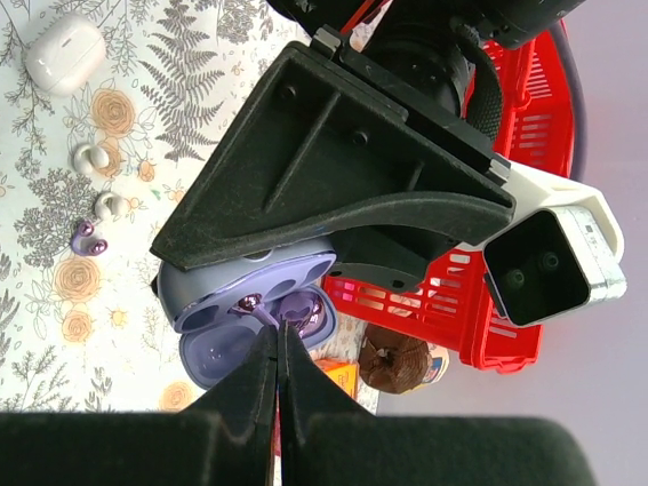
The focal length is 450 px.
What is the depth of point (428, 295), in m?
0.529
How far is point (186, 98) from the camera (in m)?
0.443
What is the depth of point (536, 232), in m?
0.183
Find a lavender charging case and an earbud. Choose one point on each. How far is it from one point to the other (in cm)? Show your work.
Lavender charging case: at (199, 297), depth ≈ 13.5 cm
Earbud: at (90, 158), depth ≈ 37.5 cm
Offset in the image plane ≈ 17.2 cm
Depth offset = 37.5 − 13.5 = 24.0 cm
Straight-line distance = √(offset in the image plane² + depth offset²) = √(17.2² + 24.0²) = 29.5 cm
